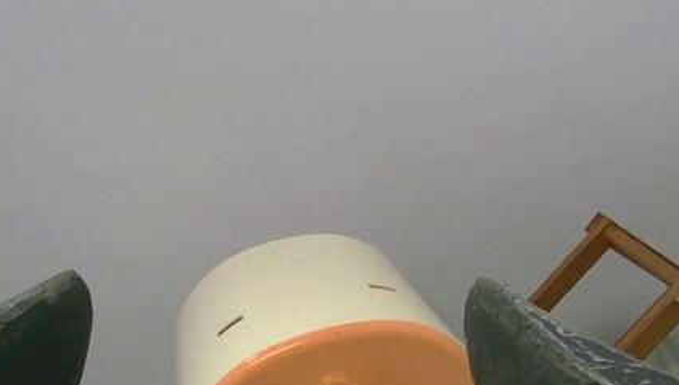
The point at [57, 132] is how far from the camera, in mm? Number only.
592

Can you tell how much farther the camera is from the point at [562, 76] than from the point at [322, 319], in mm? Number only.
215

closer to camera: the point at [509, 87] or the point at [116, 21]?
point at [116, 21]

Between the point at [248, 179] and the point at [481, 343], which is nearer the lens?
point at [481, 343]

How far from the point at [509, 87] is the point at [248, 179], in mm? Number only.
260

